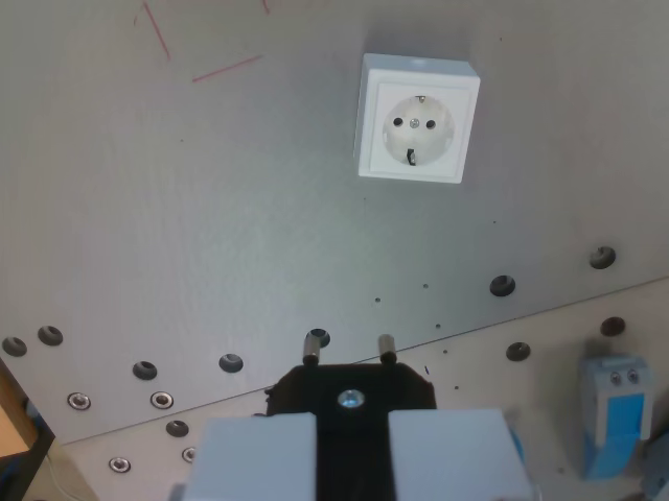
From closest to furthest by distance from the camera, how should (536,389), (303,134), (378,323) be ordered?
(303,134)
(378,323)
(536,389)

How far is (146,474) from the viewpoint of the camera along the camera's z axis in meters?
0.538

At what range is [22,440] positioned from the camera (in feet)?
1.697

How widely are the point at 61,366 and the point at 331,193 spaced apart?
0.827ft

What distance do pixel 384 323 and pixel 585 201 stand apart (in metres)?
0.163

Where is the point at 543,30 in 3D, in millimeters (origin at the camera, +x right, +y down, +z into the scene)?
(120, -132, 373)

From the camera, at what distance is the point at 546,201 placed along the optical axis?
424 millimetres

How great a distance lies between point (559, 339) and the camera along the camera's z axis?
0.477m

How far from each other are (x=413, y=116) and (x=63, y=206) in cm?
24.0

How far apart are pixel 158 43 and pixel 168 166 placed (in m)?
0.076

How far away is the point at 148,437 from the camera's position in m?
0.521

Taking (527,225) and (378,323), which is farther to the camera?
(378,323)

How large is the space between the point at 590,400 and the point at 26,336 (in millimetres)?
420

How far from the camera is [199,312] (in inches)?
18.27

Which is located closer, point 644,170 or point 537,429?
point 644,170

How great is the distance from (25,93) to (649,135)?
38.9 cm

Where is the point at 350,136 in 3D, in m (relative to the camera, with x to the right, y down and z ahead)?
(0.008, -0.076, 0.402)

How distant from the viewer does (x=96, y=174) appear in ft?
1.361

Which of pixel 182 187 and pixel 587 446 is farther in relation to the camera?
pixel 587 446

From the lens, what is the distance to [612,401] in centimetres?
45.3

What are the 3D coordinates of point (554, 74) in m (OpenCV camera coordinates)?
(0.131, -0.110, 0.385)

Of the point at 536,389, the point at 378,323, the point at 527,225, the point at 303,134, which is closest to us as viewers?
the point at 303,134

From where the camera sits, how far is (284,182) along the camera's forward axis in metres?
0.417
